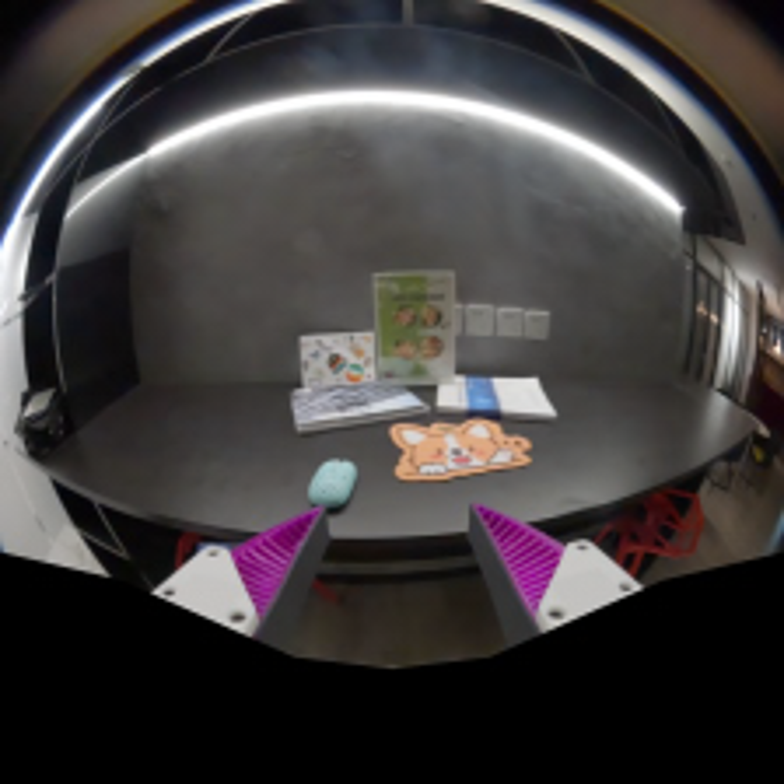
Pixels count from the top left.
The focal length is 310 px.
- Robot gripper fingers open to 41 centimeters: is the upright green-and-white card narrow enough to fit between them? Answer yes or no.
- yes
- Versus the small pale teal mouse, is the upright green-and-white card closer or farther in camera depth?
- farther
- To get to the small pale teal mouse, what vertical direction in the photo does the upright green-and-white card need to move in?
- down
